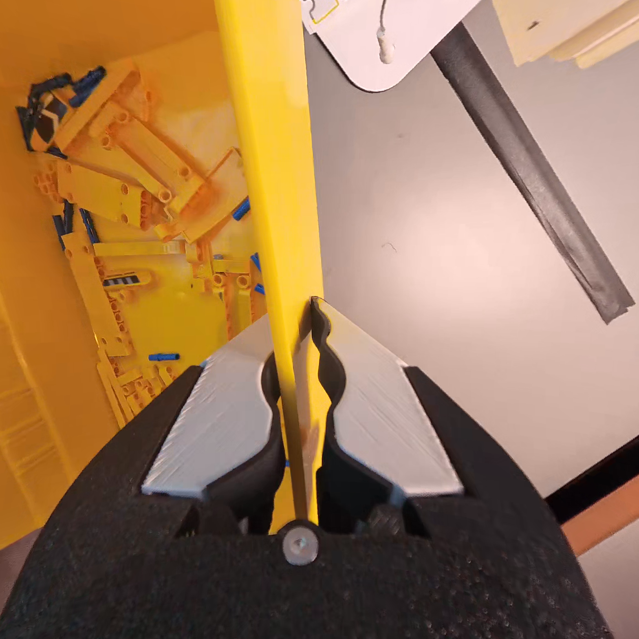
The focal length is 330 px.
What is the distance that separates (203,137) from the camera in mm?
180

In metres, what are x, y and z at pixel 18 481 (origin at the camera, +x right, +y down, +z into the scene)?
(-0.189, 0.102, 0.191)

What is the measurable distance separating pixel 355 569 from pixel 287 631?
0.012 m

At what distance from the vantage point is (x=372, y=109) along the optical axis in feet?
0.915

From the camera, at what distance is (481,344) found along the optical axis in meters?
0.343

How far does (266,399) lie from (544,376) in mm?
374

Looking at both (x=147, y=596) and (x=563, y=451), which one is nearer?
(x=147, y=596)

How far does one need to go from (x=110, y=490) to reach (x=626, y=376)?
1.578ft

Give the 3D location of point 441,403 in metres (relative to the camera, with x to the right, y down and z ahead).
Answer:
(0.030, 0.022, 0.084)

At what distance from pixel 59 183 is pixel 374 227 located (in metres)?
0.234

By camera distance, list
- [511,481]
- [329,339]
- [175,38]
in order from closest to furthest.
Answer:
[511,481]
[329,339]
[175,38]

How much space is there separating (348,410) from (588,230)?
0.358 metres

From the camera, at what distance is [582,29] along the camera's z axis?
0.114m

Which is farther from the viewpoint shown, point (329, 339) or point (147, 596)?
point (329, 339)

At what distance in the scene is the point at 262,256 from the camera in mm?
91

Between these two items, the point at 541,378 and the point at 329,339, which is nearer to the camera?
the point at 329,339

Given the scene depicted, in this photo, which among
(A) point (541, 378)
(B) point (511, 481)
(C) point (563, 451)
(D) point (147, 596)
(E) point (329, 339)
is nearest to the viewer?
(D) point (147, 596)

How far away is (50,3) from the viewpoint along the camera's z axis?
5.55 inches

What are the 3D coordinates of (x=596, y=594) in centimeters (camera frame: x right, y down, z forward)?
(30.6, 30.7, 36.6)

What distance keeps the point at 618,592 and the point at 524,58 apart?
20.95 inches

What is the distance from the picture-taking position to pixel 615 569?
1.169 feet

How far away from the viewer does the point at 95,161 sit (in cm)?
19.3

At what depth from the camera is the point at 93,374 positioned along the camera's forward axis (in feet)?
0.773
